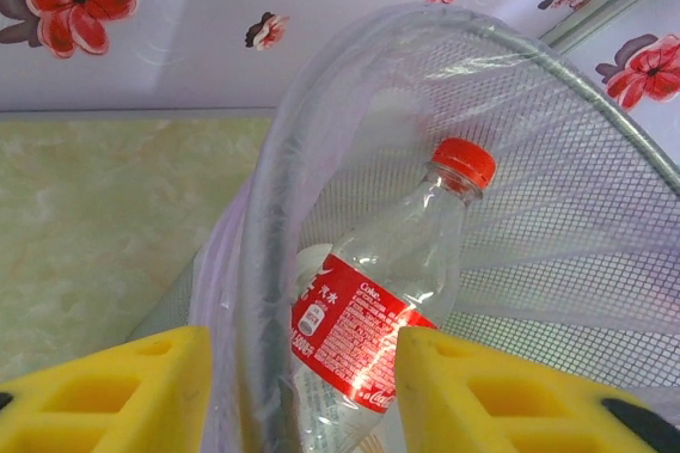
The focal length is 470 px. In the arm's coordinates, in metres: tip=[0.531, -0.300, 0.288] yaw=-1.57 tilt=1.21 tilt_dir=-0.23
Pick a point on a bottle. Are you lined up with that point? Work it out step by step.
Bottle: pixel (388, 275)
Where the gripper would land if it went straight down: (76, 444)
Offset right in the picture ≈ 0.089 m
Offset up in the picture ≈ 0.059 m
Picture right, in the arm's axes = (cos(yaw), sin(yaw)) = (cos(-1.57), sin(-1.57)) = (0.001, -1.000)
Picture up, in the arm's axes = (-sin(yaw), cos(yaw)) = (1.000, 0.001)
Move = offset right × picture right + offset up × picture up = 0.089 × (0.001, -1.000) + 0.059 × (1.000, 0.001) = (0.059, -0.089) m
New position = tip + move = (0.531, -0.300) + (0.059, -0.089) = (0.590, -0.389) m
Distance to move = √(0.059² + (-0.089)²) = 0.107 m
Lined up (within 0.02 m)? 0.107 ≥ 0.02, so no
